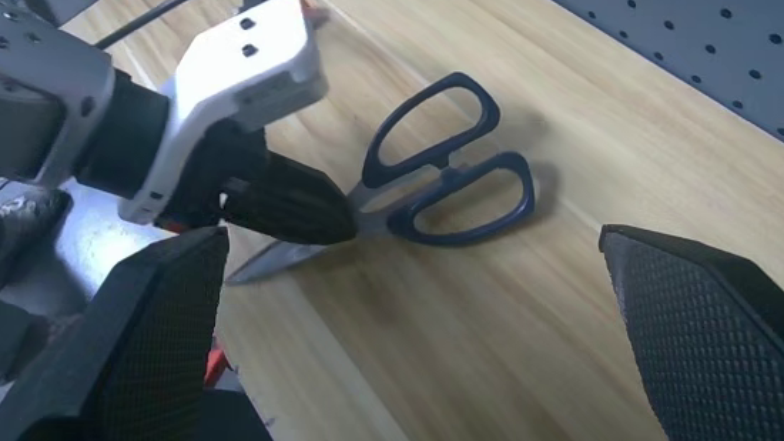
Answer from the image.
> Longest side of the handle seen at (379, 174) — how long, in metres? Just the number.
0.091
